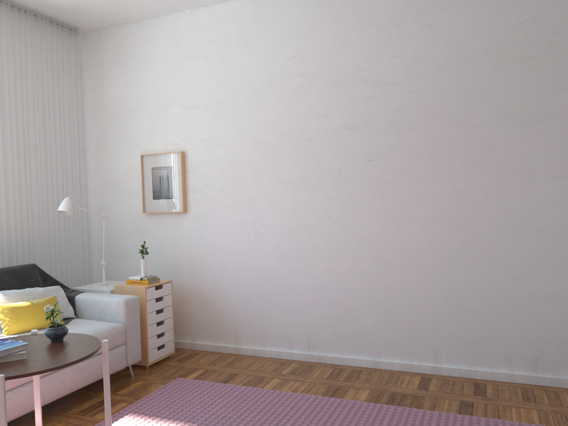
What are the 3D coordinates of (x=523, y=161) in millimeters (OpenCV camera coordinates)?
(1573, -397, 3233)

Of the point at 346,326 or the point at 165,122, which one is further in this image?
the point at 165,122

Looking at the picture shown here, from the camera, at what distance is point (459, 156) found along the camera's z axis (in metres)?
3.38

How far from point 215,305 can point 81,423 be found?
152cm

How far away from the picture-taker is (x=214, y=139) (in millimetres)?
4122

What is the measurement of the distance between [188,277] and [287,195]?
117 cm

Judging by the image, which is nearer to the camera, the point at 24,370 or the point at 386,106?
the point at 24,370

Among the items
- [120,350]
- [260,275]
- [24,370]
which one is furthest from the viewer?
[260,275]

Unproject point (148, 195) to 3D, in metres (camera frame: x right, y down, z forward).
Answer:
(-1.20, -0.23, 4.36)

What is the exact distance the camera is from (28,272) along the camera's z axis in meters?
3.68

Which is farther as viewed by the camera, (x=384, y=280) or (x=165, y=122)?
(x=165, y=122)

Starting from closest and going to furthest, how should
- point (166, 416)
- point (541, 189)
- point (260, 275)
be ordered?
point (166, 416)
point (541, 189)
point (260, 275)

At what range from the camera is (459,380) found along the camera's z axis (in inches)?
133

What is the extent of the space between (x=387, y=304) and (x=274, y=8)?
2443 millimetres

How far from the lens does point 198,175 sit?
4.20m

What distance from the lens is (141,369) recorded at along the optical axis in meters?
3.79

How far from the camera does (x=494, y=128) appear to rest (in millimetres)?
3291

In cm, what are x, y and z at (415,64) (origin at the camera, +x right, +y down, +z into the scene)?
(93, -111, 347)

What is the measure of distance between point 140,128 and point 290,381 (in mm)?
2561

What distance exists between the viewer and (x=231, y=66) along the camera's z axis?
4032 millimetres

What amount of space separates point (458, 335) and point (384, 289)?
0.60m

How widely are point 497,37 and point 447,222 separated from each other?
4.17 feet

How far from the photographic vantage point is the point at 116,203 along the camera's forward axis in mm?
4559
